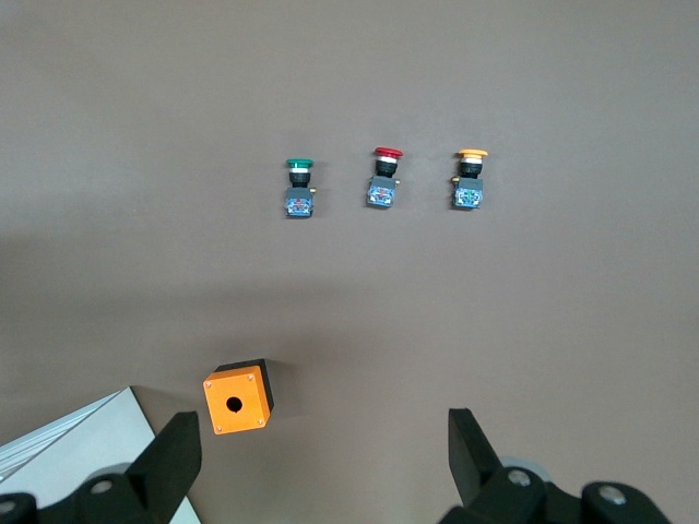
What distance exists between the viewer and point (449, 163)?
594 millimetres

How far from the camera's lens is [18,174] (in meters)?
0.610

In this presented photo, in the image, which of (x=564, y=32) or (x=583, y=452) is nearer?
(x=564, y=32)

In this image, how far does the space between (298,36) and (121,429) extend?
59.8cm

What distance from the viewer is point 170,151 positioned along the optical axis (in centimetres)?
60.1

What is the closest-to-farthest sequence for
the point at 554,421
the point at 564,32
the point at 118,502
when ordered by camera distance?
the point at 118,502 → the point at 564,32 → the point at 554,421

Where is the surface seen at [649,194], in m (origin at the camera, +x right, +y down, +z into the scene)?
(0.421, -0.098, 0.593)

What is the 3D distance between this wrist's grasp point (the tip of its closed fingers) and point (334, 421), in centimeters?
51.6

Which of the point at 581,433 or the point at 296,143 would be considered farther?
the point at 581,433

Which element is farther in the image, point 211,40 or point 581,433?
point 581,433

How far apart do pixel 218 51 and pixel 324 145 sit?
0.640 feet

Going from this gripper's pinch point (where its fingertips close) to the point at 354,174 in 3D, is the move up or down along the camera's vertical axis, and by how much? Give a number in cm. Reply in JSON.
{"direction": "up", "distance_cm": 18.7}

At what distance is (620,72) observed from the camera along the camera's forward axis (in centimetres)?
57.3

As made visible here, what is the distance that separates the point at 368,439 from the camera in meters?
0.648

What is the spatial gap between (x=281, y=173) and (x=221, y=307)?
0.712ft

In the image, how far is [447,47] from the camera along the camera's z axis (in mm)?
574

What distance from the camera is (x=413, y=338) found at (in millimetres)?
627

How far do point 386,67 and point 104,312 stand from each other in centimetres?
54.7

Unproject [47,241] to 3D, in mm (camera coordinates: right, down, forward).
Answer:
(-452, -33, 621)

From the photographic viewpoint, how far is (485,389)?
24.94 inches

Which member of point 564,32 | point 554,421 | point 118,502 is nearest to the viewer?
point 118,502

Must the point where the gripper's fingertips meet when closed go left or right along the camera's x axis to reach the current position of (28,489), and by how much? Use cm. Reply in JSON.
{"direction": "left", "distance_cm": 31.3}

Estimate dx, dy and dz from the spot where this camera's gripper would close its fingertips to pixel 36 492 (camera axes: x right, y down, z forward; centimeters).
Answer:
(-31.0, 17.3, 26.3)

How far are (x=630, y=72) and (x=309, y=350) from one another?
0.596 metres

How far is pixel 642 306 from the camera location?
2.008ft

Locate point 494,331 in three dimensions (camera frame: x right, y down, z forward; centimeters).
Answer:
(21.0, 10.0, 62.2)

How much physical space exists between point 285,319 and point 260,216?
15.5cm
